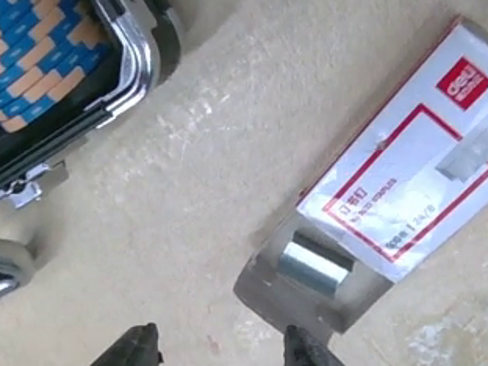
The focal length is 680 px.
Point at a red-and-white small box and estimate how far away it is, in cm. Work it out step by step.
Location: (476, 118)
Endpoints: (379, 111), (485, 203)
Apparent size = √((485 − 379)² + (203 − 111)²) = 140 px
Actual size ≈ 3.8 cm
Distance from the camera = focal length × actual size / apparent size = 680 × 3.8 / 140 = 18.5 cm
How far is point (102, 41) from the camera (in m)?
0.172
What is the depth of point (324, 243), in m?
0.217
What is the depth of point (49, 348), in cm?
28.6
